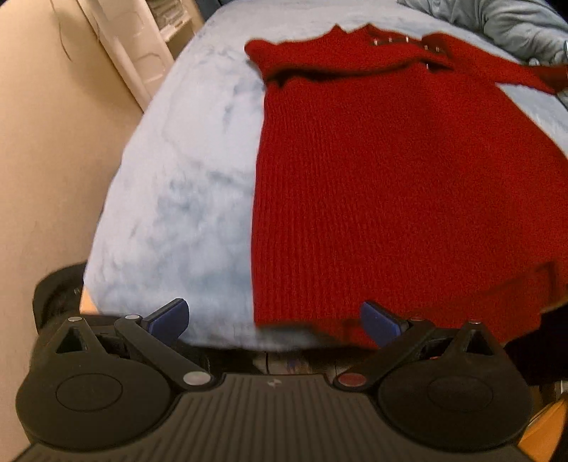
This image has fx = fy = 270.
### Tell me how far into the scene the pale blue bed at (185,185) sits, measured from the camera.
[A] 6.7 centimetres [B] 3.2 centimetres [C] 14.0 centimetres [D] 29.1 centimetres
[D] 29.1 centimetres

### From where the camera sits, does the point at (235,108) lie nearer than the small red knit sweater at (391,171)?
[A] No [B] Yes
[A] No

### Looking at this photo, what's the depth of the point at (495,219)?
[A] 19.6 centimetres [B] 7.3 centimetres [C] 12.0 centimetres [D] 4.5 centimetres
[A] 19.6 centimetres

